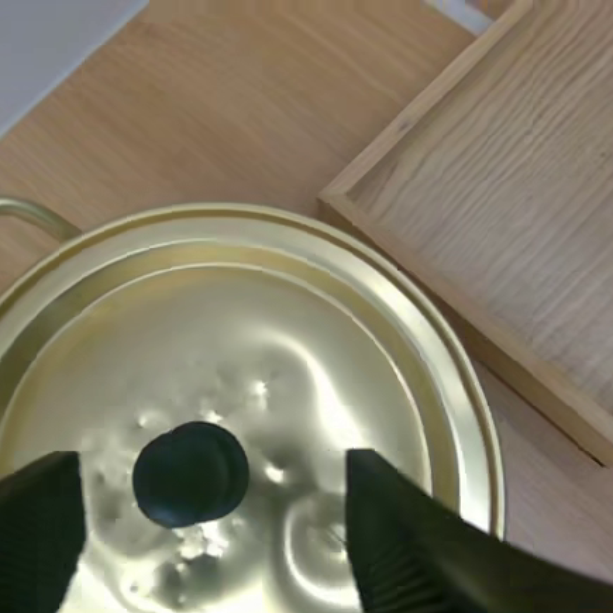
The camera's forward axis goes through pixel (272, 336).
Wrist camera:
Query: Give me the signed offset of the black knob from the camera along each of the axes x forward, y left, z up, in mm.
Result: 134, 20, -33
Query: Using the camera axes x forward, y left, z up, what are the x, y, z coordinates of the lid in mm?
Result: 170, 7, 5
